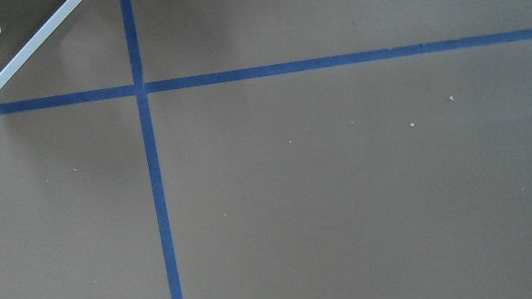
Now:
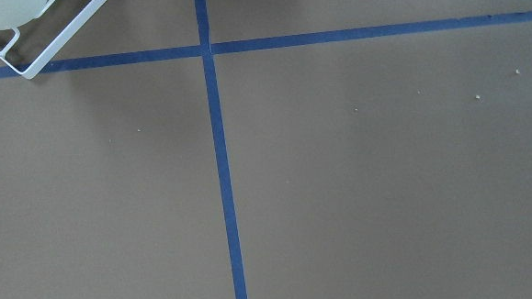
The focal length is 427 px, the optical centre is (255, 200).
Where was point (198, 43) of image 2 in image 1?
[131, 83]
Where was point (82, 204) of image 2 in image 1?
[20, 244]
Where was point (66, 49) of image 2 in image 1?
[2, 93]
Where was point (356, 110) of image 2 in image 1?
[290, 142]
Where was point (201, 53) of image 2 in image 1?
[135, 92]
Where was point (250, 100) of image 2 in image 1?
[185, 136]
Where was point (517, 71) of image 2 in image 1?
[451, 97]
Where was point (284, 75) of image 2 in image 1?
[218, 111]
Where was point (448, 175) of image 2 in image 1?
[384, 203]
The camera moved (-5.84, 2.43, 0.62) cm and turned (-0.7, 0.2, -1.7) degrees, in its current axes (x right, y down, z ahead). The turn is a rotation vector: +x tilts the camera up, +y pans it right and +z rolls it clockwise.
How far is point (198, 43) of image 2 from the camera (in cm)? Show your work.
Match in image 1: (131, 83)
Lens distortion: small
Corrected for the turn = (131, 83) rotated by (0.7, -0.2, 1.7) degrees = (133, 74)
Disparity in x = 133 - 198 = -65 px
Pixels from centre = 133 - 255 = -122 px
Depth = (focal length · move right - pixels from centre · move ahead) / disparity = (427 · (-5.84) - (-122) · 0.62) / (-65) = (-2493.68 - (-75.64)) / (-65) = -2418.04 / (-65) = 37.2 cm
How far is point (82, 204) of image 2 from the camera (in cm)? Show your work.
Match in image 1: (20, 244)
Lens distortion: small
Corrected for the turn = (20, 244) rotated by (0.7, -0.2, 1.7) degrees = (17, 232)
Disparity in x = 17 - 82 = -65 px
Pixels from centre = 17 - 255 = -238 px
Depth = (focal length · move right - pixels from centre · move ahead) / disparity = (427 · (-5.84) - (-238) · 0.62) / (-65) = (-2493.68 - (-147.56)) / (-65) = -2346.12 / (-65) = 36.1 cm
